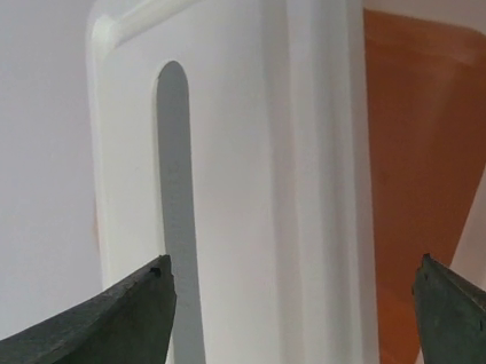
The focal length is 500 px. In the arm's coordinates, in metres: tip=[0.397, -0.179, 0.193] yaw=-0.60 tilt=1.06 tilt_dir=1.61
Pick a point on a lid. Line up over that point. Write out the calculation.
Lid: at (226, 39)
Going straight down, the gripper lands at: (356, 251)
Error right in the image ~ -0.066 m
Error up in the image ~ 0.079 m
Image right, in the arm's axes = (cos(yaw), sin(yaw)) = (cos(-0.60), sin(-0.60)) = (0.825, -0.565)
Image up, in the arm's axes = (-sin(yaw), cos(yaw)) = (0.565, 0.825)
Move = error right * image right + error up * image up = -0.066 * (0.825, -0.565) + 0.079 * (0.565, 0.825) = (-0.010, 0.102) m
Target = tip + move = (0.397, -0.179) + (-0.010, 0.102) = (0.387, -0.077) m
Length of the move = sqrt((-0.010)**2 + 0.102**2) = 0.102 m
Lined up already (within 0.02 m)? 0.102 >= 0.02, so no
